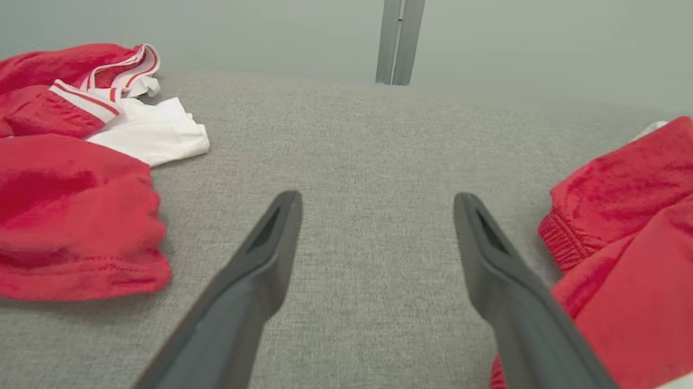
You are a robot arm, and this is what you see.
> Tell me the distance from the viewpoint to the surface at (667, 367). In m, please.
0.146 metres
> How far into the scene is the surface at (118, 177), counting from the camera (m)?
0.230 metres
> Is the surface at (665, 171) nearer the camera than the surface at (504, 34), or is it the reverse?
the surface at (665, 171)
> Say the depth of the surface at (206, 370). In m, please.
0.062 metres
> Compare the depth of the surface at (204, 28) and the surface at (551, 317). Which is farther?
the surface at (204, 28)
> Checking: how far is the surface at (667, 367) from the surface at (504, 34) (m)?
0.741 metres
